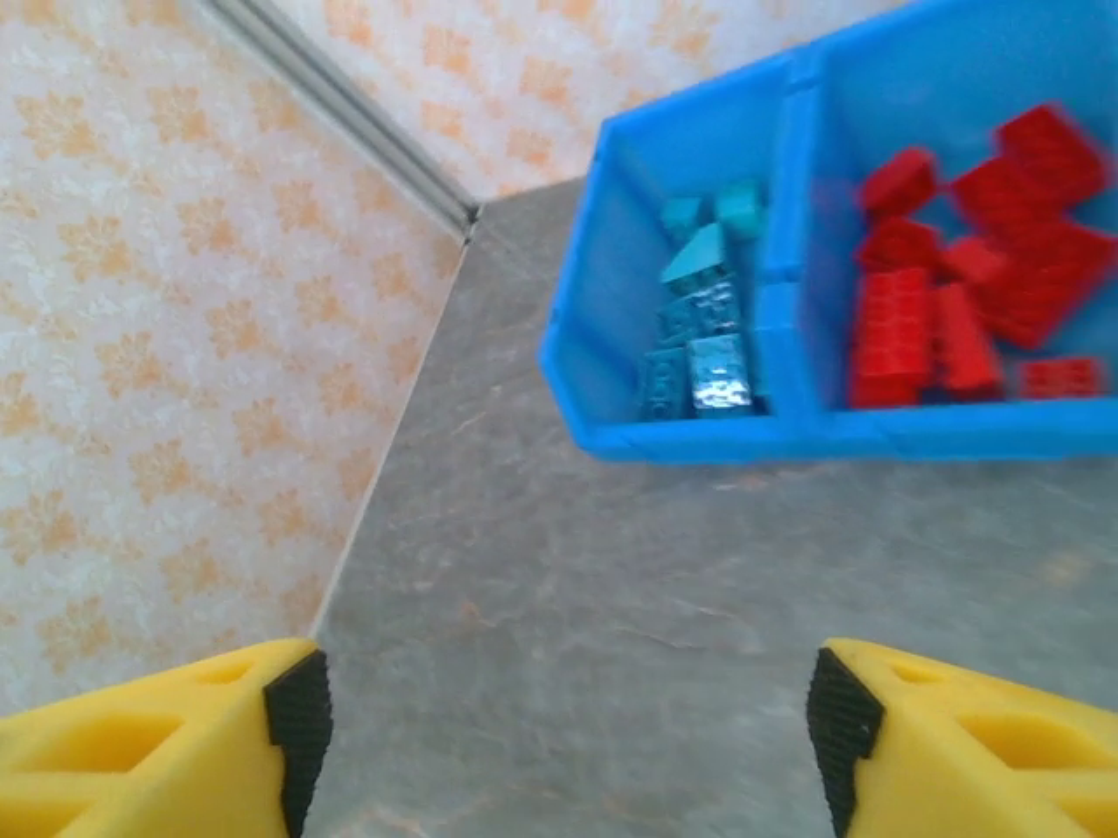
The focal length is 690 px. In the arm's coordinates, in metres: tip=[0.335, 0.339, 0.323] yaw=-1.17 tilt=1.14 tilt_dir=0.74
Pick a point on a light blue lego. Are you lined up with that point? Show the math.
Light blue lego: pixel (696, 266)
Going straight down, the gripper lands at: (972, 792)
Error right in the image ≈ -0.076 m
Error up in the image ≈ 0.333 m
Image right, in the arm's axes = (cos(yaw), sin(yaw)) = (cos(-1.17), sin(-1.17)) = (0.390, -0.921)
Image up, in the arm's axes = (-sin(yaw), cos(yaw)) = (0.921, 0.390)
Move = error right × image right + error up × image up = -0.076 × (0.390, -0.921) + 0.333 × (0.921, 0.390) = (0.277, 0.200) m
New position = tip + move = (0.335, 0.339) + (0.277, 0.200) = (0.612, 0.539) m
Length of the move = √(0.277² + 0.200²) = 0.342 m
Lined up (within 0.02 m)? 0.342 ≥ 0.02, so no
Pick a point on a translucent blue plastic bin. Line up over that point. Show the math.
Translucent blue plastic bin: pixel (933, 74)
Going straight down, the gripper lands at: (972, 792)
Error right in the image ≈ 0.098 m (measured parallel to the ground, though from here the point appears left of the landing spot)
Error up in the image ≈ 0.354 m
Image right, in the arm's axes = (cos(yaw), sin(yaw)) = (cos(-1.17), sin(-1.17)) = (0.390, -0.921)
Image up, in the arm's axes = (-sin(yaw), cos(yaw)) = (0.921, 0.390)
Move = error right × image right + error up × image up = 0.098 × (0.390, -0.921) + 0.354 × (0.921, 0.390) = (0.364, 0.048) m
New position = tip + move = (0.335, 0.339) + (0.364, 0.048) = (0.699, 0.387) m
Length of the move = √(0.364² + 0.048²) = 0.367 m
Already lined up (within 0.02 m)? 0.367 ≥ 0.02, so no
